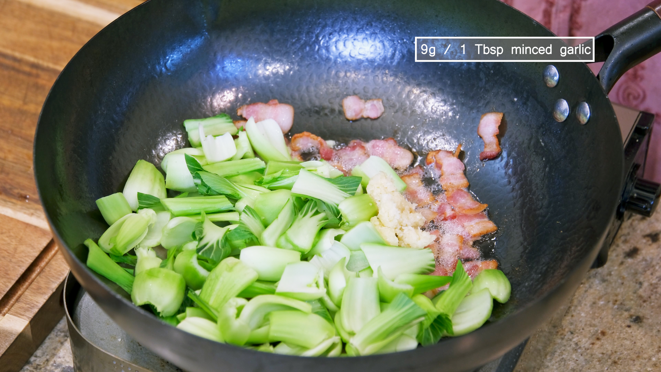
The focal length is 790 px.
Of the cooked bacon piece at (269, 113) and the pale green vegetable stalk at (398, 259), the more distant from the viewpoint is the cooked bacon piece.
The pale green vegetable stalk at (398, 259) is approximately 2cm in width.
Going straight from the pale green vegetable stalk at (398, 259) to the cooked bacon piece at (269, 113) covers 17cm.
